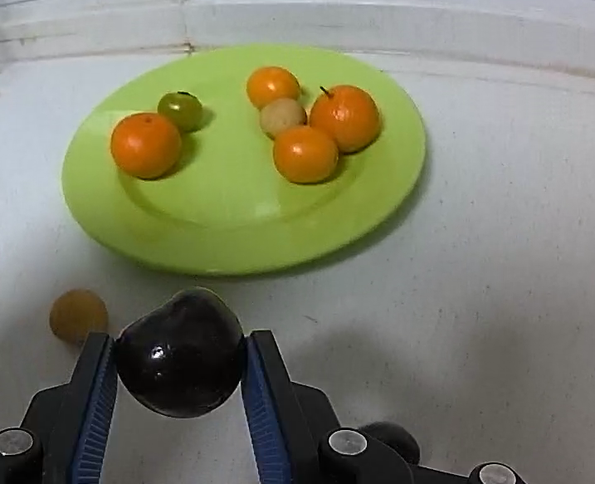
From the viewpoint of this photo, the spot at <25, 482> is 0.067m away.
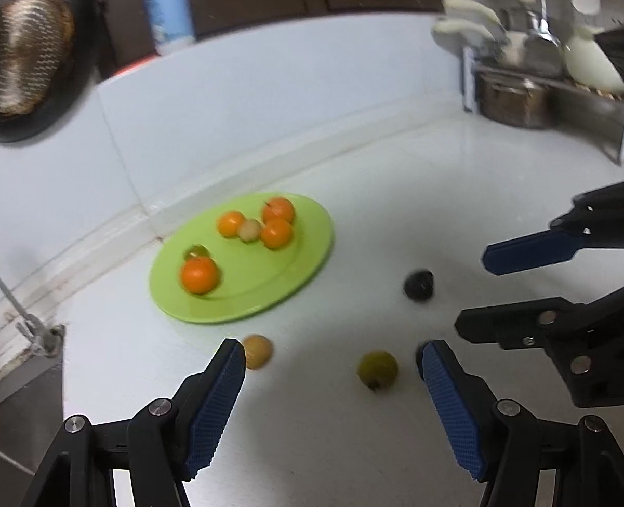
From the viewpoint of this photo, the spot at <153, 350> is 0.277m away.
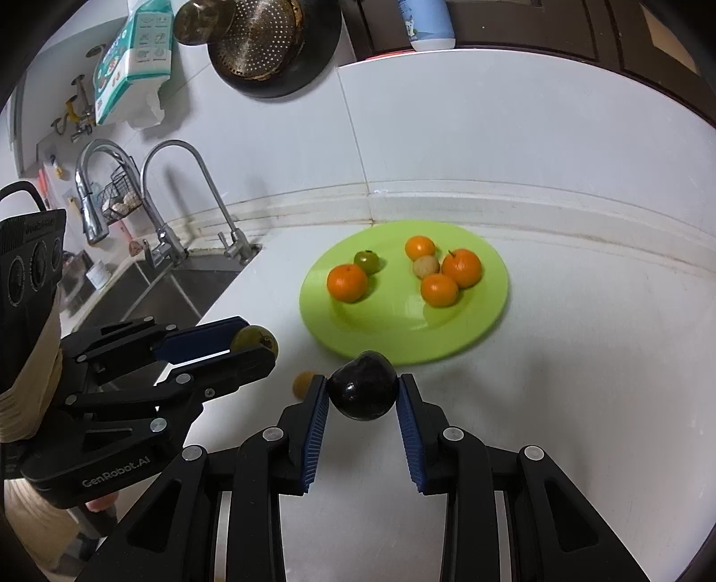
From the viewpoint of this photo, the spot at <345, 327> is 0.259m away.
